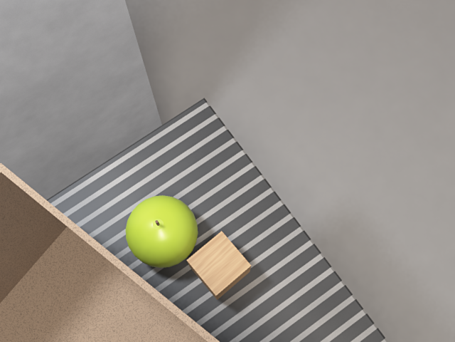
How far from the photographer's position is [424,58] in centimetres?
131.3

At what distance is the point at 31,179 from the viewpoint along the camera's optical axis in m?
0.946

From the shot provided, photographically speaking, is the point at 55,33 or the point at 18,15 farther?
the point at 55,33

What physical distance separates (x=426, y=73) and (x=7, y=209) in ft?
3.528

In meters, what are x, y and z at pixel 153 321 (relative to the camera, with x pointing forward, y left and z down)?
(0.525, 0.064, 0.131)

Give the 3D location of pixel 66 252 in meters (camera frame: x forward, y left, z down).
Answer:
(0.543, 0.145, 0.073)

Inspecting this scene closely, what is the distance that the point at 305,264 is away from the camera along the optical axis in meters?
0.542

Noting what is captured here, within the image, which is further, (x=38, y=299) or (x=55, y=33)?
(x=55, y=33)

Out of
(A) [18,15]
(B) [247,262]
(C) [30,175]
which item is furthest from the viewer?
(C) [30,175]

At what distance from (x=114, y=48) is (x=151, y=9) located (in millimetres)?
608

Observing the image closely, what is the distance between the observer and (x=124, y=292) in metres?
0.533

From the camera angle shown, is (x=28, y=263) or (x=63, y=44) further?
(x=63, y=44)

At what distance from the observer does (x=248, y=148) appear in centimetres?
125.4

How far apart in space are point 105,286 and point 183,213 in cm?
10.1

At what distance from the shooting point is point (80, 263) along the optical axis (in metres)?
0.540

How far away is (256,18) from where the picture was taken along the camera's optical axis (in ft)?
4.410

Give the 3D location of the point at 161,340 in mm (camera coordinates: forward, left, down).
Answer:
(520, 57, 145)

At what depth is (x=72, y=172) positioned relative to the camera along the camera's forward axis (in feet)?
3.338

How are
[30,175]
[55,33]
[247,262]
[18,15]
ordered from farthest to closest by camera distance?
[30,175]
[55,33]
[18,15]
[247,262]

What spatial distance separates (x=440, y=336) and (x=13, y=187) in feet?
3.137

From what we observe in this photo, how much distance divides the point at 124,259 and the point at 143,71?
403 mm

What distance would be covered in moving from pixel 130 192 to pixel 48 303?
4.78 inches

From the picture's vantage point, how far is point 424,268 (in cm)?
117.9
